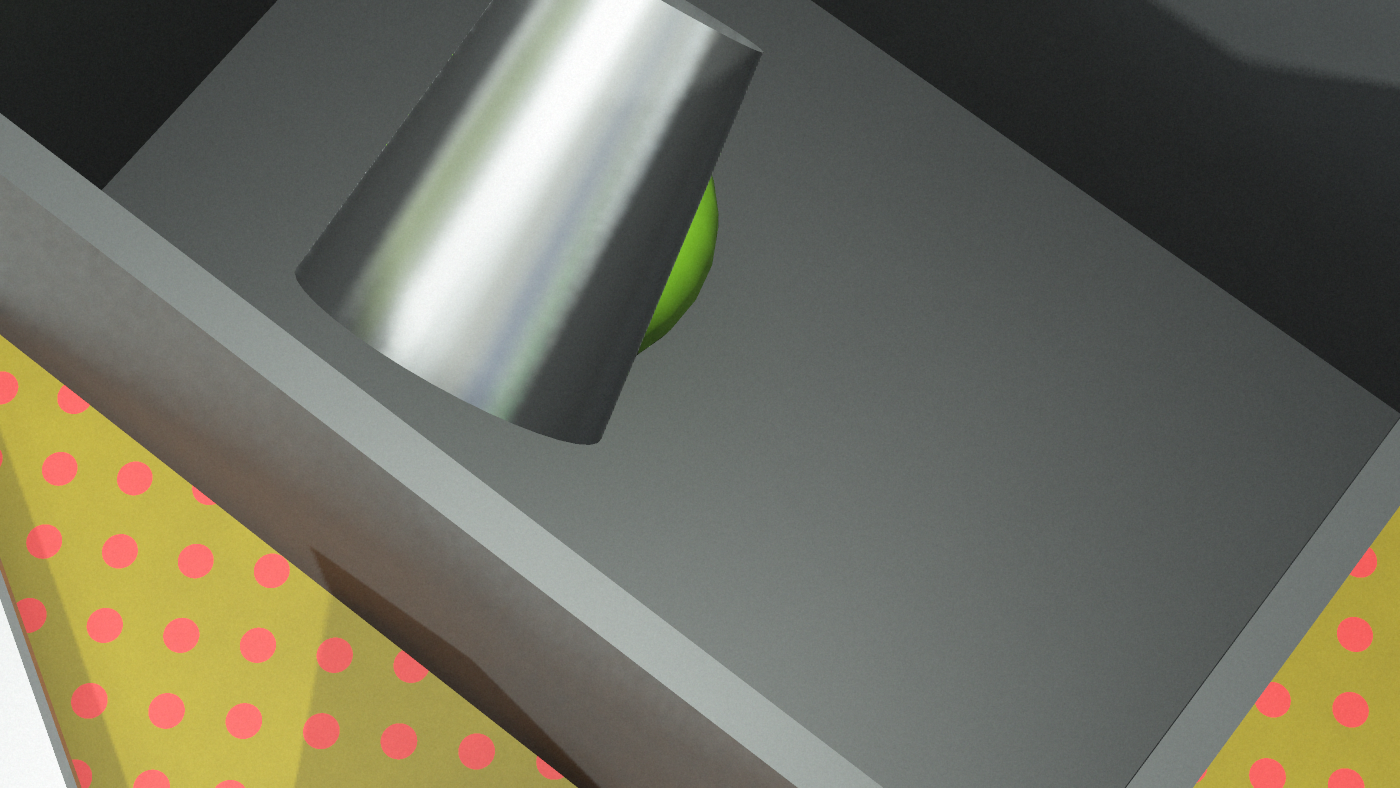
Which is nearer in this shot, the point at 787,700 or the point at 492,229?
the point at 492,229

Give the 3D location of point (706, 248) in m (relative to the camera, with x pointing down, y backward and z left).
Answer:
(-0.033, -0.651, -0.001)

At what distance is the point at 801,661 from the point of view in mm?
666

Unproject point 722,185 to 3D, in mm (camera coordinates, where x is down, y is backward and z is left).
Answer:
(-51, -705, -6)

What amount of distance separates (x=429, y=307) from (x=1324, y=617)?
0.783ft

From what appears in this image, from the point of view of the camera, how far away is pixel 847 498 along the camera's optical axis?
26.73 inches

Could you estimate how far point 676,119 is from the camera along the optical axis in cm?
56.6

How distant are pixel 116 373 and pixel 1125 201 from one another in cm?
24.4

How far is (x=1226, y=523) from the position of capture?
67.8 centimetres

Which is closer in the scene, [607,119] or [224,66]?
[607,119]

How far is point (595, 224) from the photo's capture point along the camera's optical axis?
0.564 metres

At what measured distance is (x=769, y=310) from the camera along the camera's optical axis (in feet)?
2.277

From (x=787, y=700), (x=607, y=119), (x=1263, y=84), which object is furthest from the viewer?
(x=787, y=700)

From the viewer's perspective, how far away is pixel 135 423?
0.662 meters

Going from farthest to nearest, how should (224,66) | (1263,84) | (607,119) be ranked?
1. (224,66)
2. (1263,84)
3. (607,119)

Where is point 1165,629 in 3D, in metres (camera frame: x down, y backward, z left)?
(0.055, -0.669, -0.108)

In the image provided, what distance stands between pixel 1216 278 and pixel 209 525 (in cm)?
24.8

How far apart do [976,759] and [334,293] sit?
19.2 cm

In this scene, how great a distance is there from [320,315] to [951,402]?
0.153 m

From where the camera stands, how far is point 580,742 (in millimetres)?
604

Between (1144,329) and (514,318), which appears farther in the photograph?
(1144,329)

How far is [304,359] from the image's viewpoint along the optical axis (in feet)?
1.679

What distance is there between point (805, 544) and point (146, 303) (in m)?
0.200
